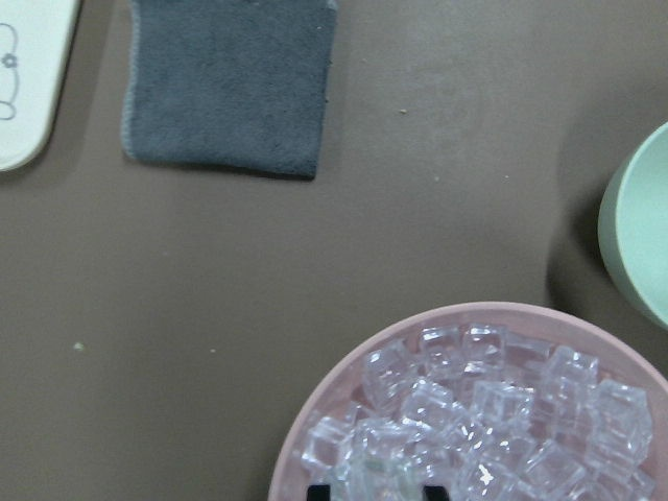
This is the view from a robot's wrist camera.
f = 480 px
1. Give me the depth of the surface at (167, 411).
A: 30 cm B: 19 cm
A: 30 cm
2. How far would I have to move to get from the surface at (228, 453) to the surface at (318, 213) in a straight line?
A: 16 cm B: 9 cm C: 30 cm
A: 16 cm
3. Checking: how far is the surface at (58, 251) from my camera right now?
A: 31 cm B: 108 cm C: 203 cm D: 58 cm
A: 31 cm
